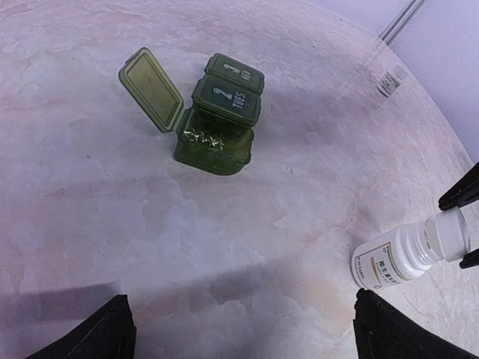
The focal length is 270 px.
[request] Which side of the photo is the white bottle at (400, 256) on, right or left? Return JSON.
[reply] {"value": "right"}
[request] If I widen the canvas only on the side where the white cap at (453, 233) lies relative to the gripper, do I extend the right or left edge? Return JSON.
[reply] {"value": "right"}
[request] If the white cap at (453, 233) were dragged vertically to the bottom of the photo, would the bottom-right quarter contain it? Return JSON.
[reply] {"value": "yes"}
